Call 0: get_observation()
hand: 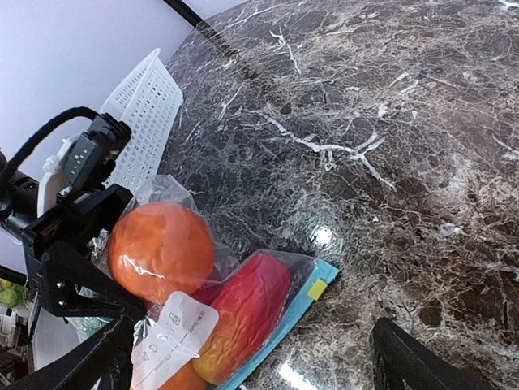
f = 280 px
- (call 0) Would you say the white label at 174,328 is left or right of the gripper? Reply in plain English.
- The white label at 174,328 is positioned to the gripper's left.
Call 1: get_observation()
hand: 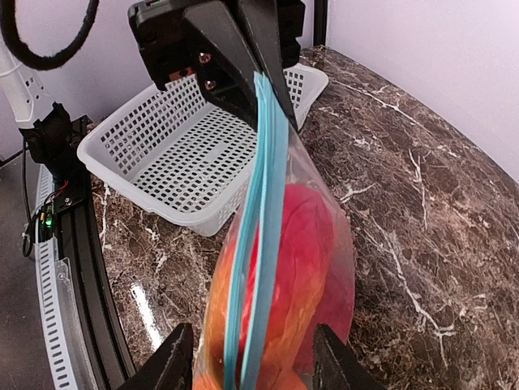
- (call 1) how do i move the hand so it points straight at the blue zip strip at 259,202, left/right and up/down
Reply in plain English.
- The end effector points straight at the blue zip strip at 259,202 after shifting 2 mm right and 40 mm up.
